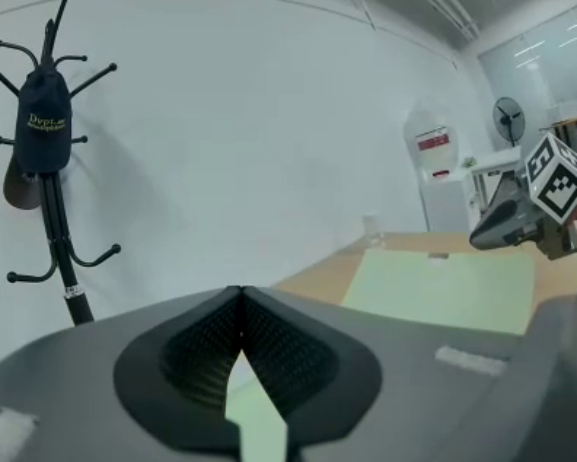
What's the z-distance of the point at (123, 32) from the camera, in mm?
441
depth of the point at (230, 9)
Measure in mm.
664
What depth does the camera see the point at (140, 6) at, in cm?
45.2
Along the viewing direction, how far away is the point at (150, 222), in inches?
22.7
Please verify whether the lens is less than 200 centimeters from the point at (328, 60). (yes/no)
yes
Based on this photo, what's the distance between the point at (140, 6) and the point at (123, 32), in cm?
17.6
